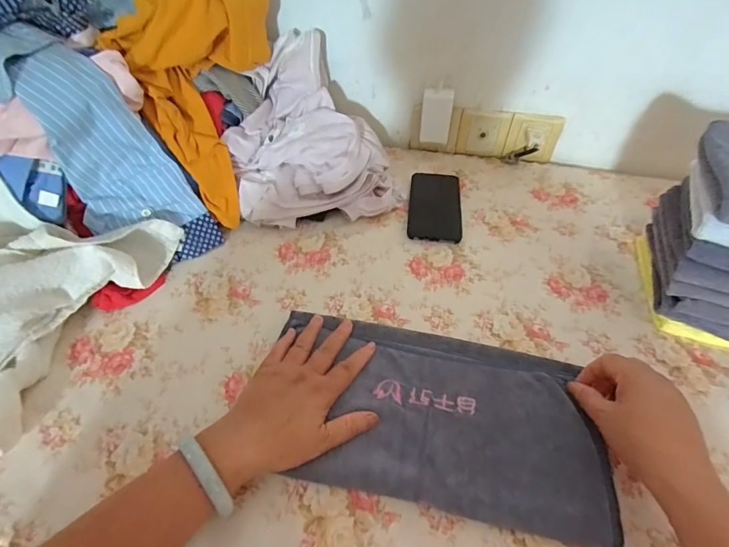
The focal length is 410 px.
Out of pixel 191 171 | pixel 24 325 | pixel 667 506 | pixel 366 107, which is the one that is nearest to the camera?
pixel 667 506

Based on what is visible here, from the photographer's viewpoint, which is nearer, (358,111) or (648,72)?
(648,72)

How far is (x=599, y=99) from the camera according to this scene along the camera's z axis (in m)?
0.652

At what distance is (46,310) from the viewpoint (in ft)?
1.497

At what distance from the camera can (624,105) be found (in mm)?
649

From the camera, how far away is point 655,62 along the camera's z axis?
602mm

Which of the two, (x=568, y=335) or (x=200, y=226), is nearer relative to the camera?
(x=568, y=335)

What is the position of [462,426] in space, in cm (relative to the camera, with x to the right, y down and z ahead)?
(9.6, 15.0, 39.9)

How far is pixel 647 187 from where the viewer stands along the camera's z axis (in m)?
0.700

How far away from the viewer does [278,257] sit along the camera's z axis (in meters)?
0.563

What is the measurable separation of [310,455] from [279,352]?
11.1cm

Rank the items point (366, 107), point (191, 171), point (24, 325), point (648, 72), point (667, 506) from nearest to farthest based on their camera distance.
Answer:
point (667, 506) → point (24, 325) → point (191, 171) → point (648, 72) → point (366, 107)

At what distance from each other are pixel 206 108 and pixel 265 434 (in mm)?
461

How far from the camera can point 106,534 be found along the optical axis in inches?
11.57

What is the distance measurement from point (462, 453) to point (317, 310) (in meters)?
0.228

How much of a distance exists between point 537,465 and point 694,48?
24.49 inches

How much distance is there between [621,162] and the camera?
0.707 m

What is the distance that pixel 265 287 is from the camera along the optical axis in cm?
52.9

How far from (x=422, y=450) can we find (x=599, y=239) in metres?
0.421

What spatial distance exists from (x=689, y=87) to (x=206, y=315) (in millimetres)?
766

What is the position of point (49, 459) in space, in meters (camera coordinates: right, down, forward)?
(-0.295, 0.175, 0.382)

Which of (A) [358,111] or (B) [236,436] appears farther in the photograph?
(A) [358,111]

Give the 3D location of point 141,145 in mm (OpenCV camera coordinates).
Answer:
(-285, -163, 520)
